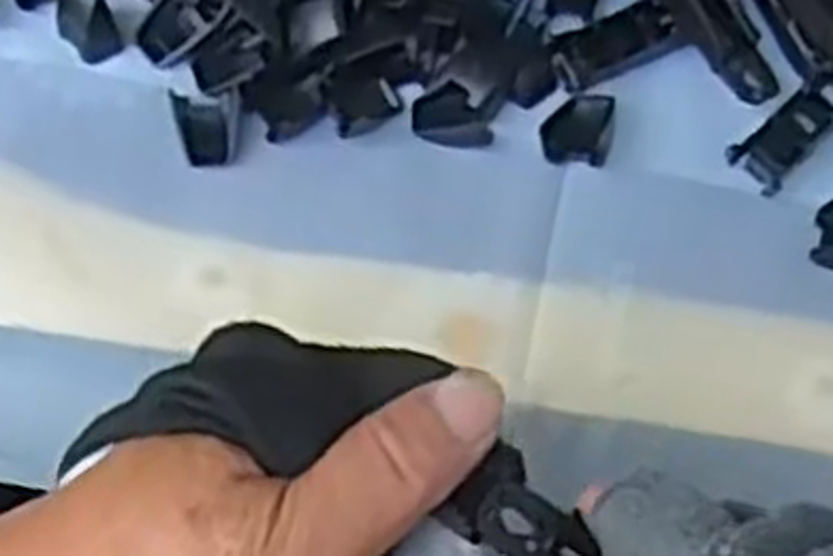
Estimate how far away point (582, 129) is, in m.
0.42
